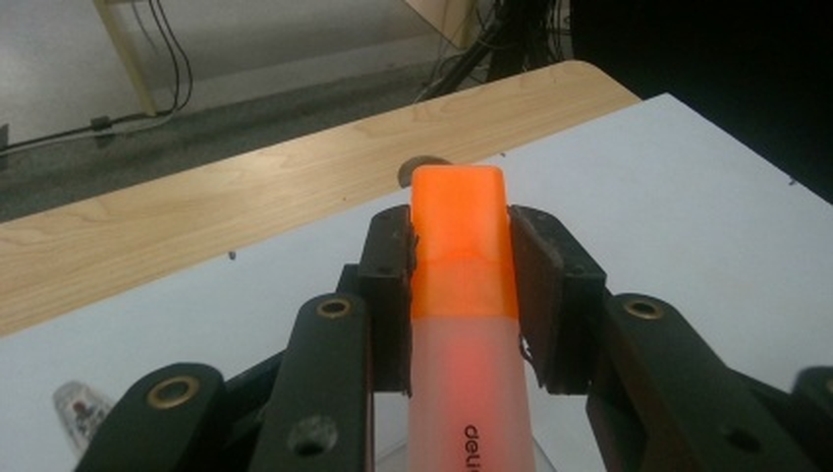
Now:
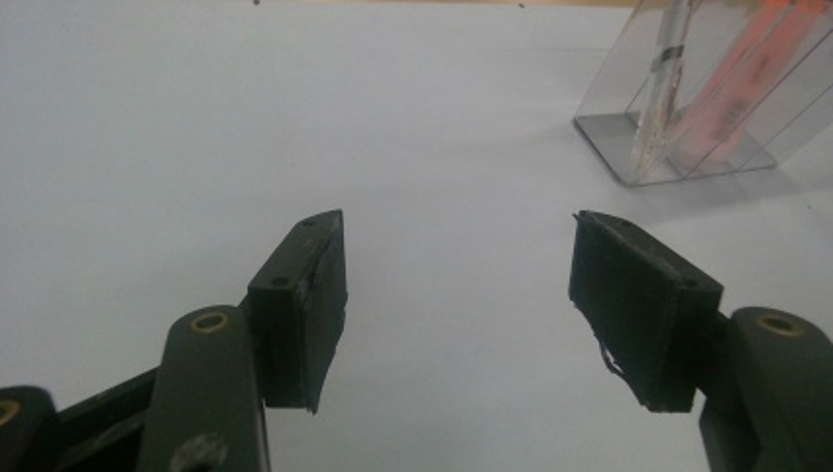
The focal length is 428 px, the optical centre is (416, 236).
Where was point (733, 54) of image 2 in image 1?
out of view
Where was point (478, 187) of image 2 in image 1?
out of view
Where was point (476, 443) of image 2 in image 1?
out of view
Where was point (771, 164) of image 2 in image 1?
out of view
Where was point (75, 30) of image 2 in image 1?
out of view
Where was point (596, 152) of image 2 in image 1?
out of view
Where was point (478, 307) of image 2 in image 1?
out of view
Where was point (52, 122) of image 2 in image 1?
out of view
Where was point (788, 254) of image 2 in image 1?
out of view
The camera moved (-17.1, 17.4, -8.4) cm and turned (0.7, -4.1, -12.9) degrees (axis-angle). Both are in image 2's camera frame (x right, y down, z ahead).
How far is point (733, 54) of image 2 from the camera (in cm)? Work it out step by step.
Same point in image 1: out of view, so can't triangulate
Depth ≈ 17.5 cm
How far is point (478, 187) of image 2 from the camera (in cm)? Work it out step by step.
Same point in image 1: out of view, so can't triangulate
Depth ≈ 20.9 cm
